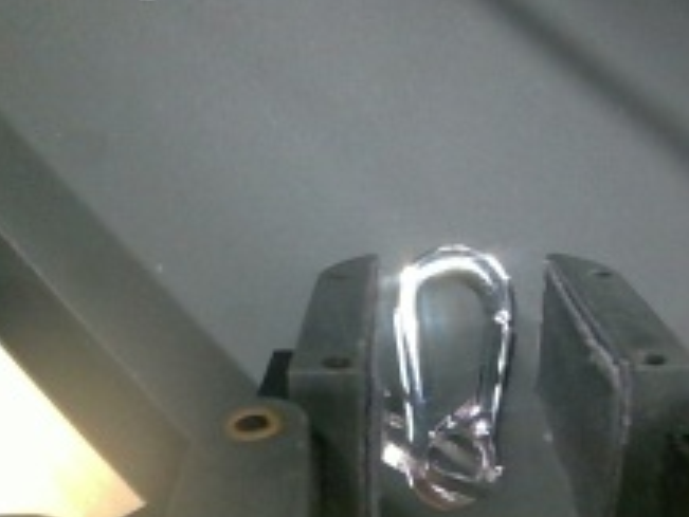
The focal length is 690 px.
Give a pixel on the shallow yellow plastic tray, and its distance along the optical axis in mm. I can't see the shallow yellow plastic tray here.
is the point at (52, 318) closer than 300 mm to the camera Yes
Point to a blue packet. This image doesn't seem to have a blue packet in it.
